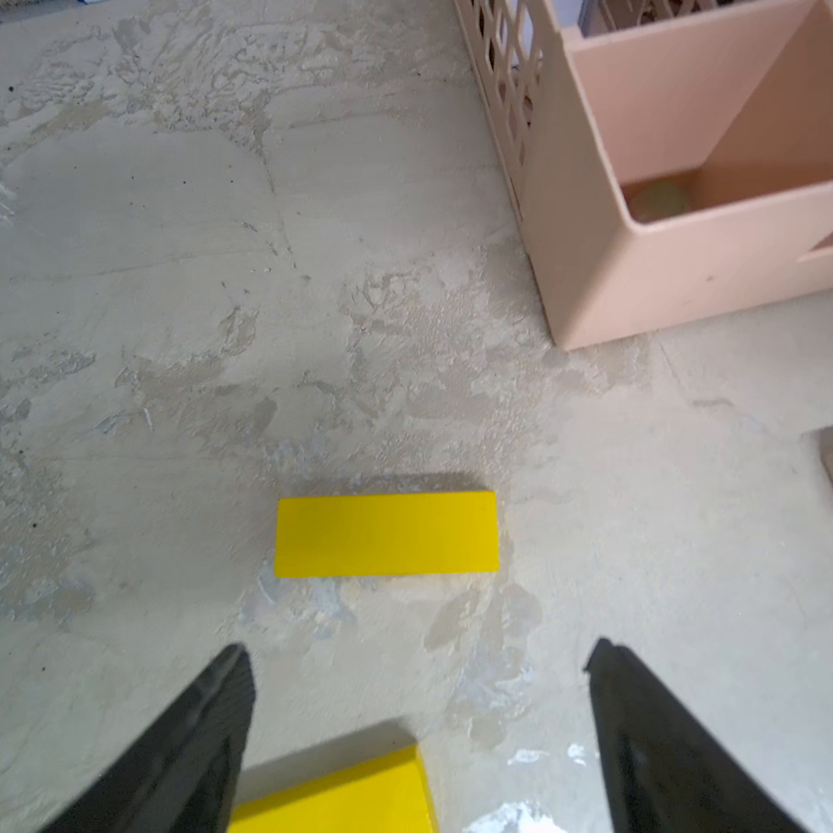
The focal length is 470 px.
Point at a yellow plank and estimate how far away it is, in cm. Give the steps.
Pixel: (386, 533)
Edge pixels: (275, 538), (499, 531)
Size in pixels = √((499 − 275)² + (538 − 531)²) = 224 px
Physical size ≈ 9.1 cm
Depth = focal length × physical size / size in pixels = 470 × 9.1 / 224 = 19.1 cm
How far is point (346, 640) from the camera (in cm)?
19.5
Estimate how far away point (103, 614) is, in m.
0.203
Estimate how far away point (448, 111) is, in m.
0.262
